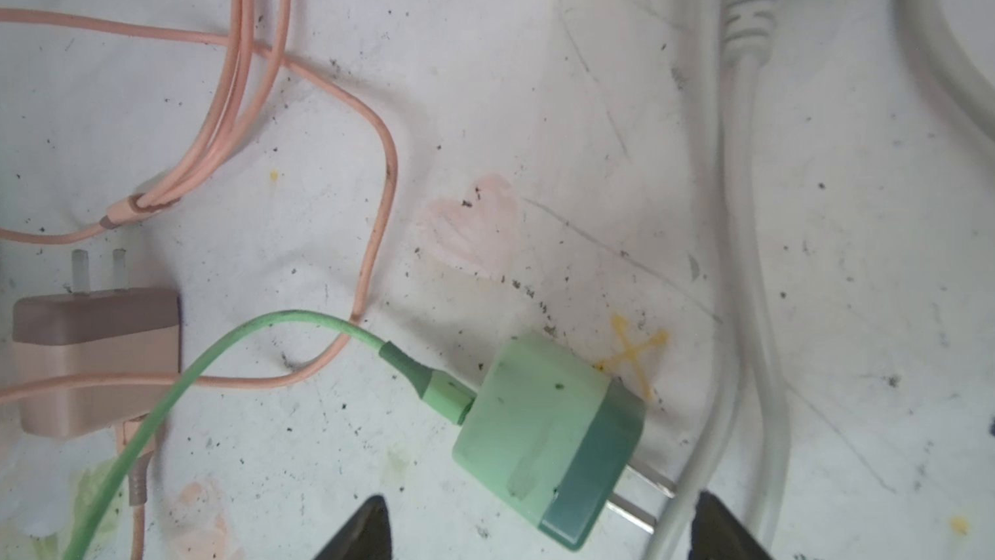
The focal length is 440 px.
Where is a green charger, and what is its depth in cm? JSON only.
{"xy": [554, 420], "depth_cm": 12.2}
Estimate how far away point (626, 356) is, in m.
0.140
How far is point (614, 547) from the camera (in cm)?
14.4
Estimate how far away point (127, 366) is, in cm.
16.2
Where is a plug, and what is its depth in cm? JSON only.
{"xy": [87, 330], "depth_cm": 15.2}
